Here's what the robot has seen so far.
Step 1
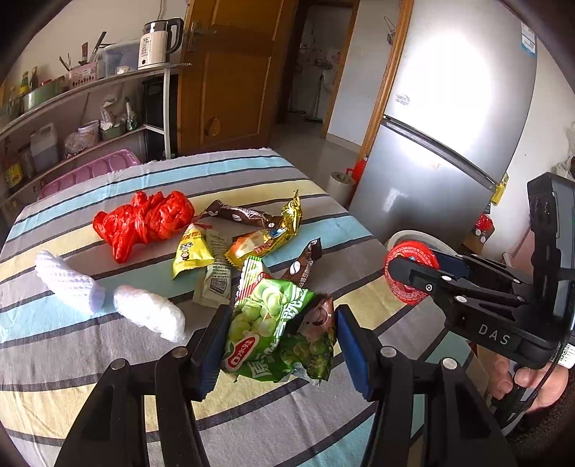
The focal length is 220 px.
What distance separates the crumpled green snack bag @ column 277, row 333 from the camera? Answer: 9.4 centimetres.
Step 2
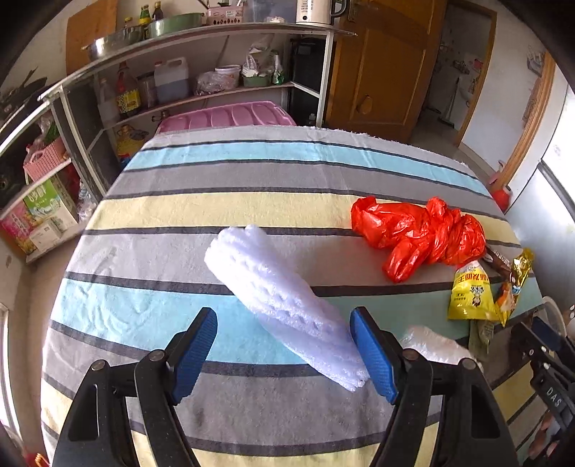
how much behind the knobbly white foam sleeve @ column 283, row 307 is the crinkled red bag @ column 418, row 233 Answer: 2.7 centimetres.
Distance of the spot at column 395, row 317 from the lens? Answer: 13.7 centimetres.
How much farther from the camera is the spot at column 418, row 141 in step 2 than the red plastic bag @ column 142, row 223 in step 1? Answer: 137.2 centimetres.
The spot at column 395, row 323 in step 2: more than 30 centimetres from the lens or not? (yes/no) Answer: No.
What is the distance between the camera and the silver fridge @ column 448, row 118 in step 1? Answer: 46.1 centimetres.
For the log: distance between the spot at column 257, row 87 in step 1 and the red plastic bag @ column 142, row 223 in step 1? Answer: 144.9 centimetres.
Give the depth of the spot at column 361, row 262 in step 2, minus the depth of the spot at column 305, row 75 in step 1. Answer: -243.0 centimetres.
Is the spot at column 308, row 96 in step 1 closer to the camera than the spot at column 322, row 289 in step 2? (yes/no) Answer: No.
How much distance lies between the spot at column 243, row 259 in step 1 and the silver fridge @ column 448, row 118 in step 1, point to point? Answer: 75.7 centimetres.
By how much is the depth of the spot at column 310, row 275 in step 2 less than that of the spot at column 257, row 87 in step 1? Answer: 100.4 centimetres.
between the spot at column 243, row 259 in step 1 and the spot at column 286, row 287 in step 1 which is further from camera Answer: The spot at column 243, row 259 in step 1.
